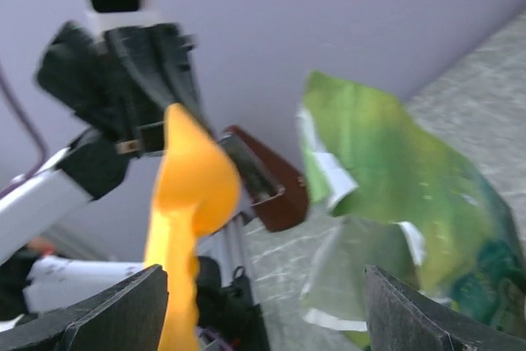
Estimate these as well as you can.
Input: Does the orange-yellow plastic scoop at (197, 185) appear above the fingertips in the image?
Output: Yes.
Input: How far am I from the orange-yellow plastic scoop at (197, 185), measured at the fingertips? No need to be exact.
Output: I'd put it at 8 centimetres.
